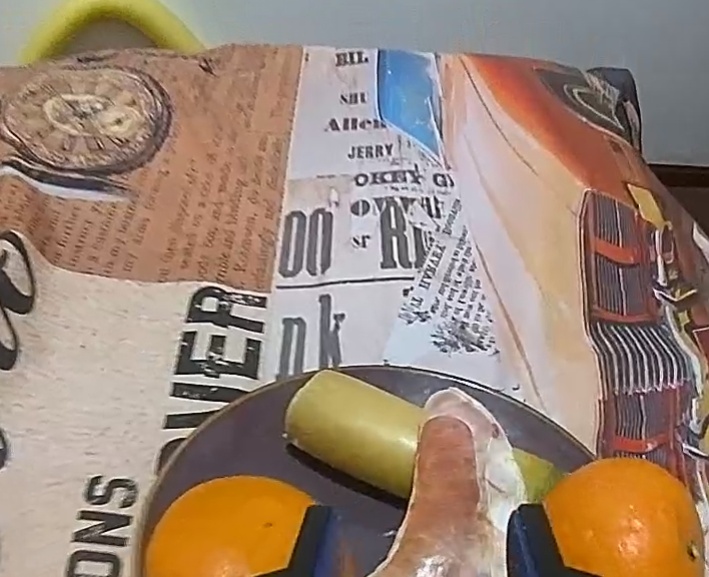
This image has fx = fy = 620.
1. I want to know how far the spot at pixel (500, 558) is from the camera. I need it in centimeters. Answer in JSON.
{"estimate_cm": 18.2}
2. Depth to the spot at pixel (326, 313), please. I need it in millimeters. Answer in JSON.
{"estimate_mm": 322}
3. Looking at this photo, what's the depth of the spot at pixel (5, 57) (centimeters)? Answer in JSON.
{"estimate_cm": 101.2}
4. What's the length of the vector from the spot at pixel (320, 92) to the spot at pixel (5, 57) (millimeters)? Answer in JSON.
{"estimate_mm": 908}
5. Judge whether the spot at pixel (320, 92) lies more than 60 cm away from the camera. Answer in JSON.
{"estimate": false}
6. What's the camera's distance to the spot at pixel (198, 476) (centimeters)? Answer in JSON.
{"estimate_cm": 21.9}
